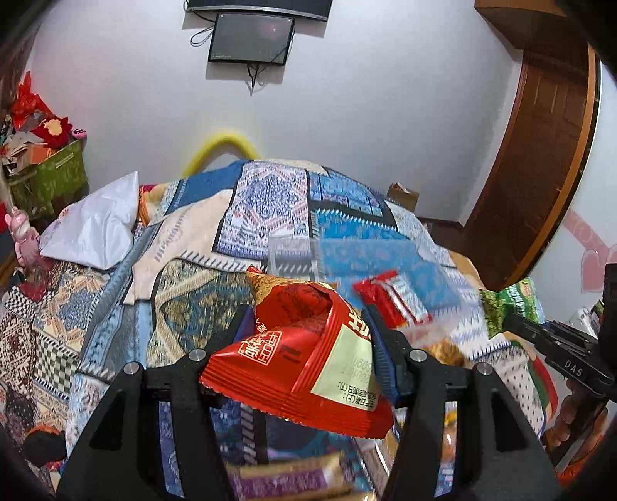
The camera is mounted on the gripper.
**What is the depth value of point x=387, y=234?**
0.507 m

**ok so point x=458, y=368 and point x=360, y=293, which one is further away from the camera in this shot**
point x=360, y=293

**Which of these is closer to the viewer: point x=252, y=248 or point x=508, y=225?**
point x=252, y=248

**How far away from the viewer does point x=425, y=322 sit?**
0.297 m

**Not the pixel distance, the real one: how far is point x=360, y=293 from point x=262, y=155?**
1.171 m

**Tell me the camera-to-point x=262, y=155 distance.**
1.280 m

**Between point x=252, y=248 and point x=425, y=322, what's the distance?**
0.301 m

